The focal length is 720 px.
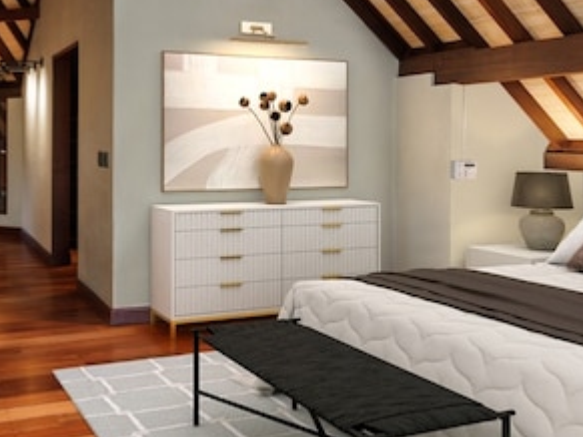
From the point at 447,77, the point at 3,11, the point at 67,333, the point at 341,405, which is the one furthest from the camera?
the point at 3,11

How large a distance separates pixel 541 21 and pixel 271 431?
3.18 m

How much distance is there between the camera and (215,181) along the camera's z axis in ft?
17.2

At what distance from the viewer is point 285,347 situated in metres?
2.93

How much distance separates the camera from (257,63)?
5333 mm

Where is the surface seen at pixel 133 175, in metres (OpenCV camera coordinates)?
(-1.11, -0.30, 4.92)

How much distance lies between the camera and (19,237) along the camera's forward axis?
8.95m

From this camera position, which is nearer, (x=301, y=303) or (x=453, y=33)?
(x=301, y=303)

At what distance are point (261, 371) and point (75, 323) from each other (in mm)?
2671

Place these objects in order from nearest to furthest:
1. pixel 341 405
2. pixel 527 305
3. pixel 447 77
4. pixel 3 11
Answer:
pixel 341 405 → pixel 527 305 → pixel 447 77 → pixel 3 11

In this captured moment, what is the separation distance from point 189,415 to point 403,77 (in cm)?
356

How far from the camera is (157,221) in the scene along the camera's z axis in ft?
16.0

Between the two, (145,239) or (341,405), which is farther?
(145,239)

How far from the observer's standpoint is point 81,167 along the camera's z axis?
596 centimetres

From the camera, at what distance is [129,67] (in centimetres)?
483

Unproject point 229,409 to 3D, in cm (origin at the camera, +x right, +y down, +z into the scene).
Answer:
(-31, 89, 347)

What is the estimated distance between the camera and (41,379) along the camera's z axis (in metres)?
3.78

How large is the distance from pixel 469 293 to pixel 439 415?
1.20 metres

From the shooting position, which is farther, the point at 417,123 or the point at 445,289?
the point at 417,123

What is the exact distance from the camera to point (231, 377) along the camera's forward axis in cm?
389

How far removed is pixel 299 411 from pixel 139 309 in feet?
6.16

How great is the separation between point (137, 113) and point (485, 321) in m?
2.84

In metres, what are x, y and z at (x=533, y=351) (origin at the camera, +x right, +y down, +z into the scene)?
(0.78, 0.43, 2.63)
